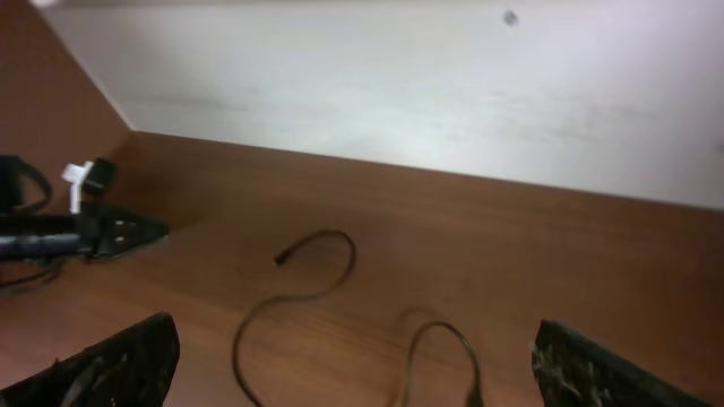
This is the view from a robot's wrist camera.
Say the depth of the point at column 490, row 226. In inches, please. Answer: Approximately 27.6 in.
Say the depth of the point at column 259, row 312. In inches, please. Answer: Approximately 25.7 in.
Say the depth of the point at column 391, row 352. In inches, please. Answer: Approximately 22.6 in.
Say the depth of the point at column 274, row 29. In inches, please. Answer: Approximately 27.3 in.
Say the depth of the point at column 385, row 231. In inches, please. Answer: Approximately 28.8 in.
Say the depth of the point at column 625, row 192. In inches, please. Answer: Approximately 27.5 in.
